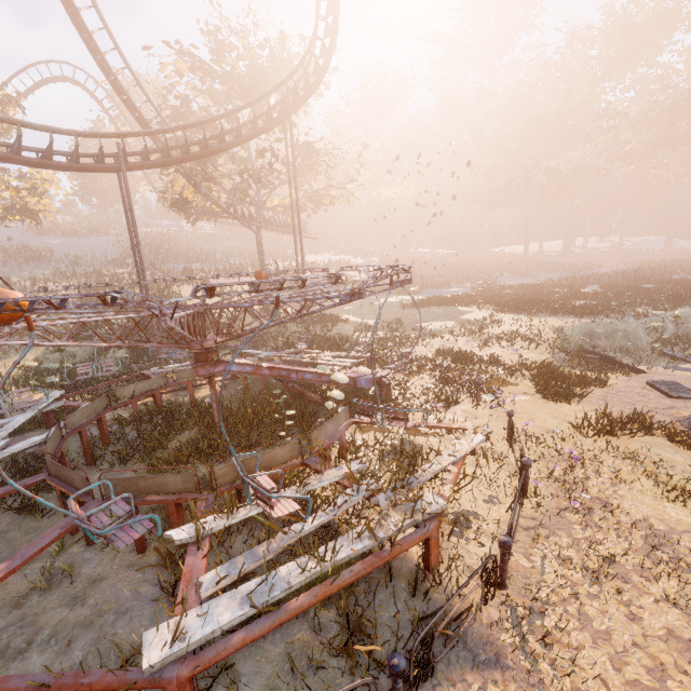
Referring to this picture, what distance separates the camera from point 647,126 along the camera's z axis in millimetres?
47156

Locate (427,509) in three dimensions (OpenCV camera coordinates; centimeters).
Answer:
(114, 228, 481)

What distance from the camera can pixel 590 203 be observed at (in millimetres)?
75562

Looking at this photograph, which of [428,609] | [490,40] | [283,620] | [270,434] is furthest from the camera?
[490,40]

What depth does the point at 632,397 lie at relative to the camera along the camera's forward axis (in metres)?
10.4

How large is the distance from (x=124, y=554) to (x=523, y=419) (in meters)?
8.92

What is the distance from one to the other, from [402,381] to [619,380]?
289 inches

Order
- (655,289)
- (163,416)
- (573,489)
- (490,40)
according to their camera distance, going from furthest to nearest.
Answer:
(490,40) > (655,289) > (163,416) > (573,489)

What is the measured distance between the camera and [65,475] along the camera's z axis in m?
6.00

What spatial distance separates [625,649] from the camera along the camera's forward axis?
3.67m

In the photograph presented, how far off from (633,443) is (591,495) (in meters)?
2.55

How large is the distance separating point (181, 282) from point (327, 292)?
3143 cm

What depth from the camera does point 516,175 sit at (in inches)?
1916

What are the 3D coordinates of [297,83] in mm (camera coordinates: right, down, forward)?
(-2510, -13676, 18047)

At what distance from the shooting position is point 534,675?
3498mm

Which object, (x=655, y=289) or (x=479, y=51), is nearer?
(x=655, y=289)

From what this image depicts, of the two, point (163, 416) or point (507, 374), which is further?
point (507, 374)

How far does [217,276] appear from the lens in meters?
12.6

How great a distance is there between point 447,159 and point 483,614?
6114 cm

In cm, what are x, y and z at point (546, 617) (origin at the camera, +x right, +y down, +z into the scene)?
(234, 316, 402)

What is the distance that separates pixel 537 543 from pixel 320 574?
3.27m

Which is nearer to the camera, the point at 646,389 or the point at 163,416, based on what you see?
the point at 163,416

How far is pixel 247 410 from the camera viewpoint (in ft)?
32.1
